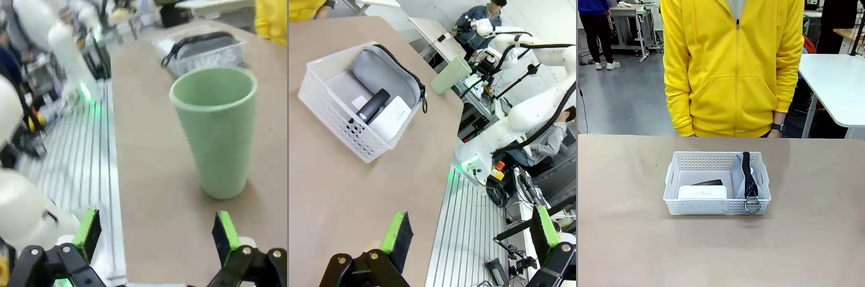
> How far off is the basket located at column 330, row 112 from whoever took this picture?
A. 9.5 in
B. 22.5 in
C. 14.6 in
C.
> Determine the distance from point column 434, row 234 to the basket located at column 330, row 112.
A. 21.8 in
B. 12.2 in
B.
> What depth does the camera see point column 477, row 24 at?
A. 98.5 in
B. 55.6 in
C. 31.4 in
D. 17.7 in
B.
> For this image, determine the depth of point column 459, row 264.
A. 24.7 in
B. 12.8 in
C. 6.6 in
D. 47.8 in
A.
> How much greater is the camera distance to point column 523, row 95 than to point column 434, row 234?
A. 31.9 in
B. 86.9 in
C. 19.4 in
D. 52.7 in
B.
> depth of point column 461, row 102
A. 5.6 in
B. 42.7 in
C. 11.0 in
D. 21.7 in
B.
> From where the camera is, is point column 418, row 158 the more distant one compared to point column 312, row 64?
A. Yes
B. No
A.
